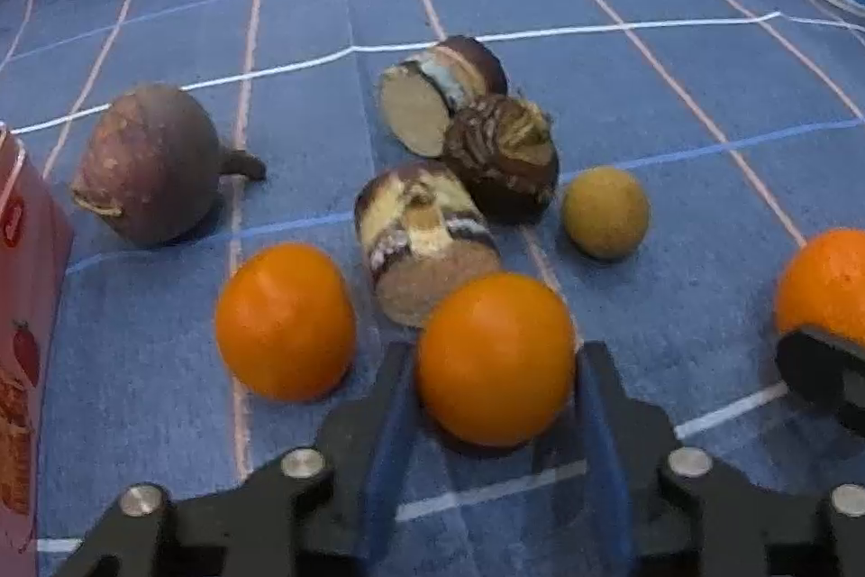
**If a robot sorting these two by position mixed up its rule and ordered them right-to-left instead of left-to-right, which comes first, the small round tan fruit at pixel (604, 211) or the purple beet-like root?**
the small round tan fruit

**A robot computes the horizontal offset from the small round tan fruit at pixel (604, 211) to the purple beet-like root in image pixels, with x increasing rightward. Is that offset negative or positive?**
negative

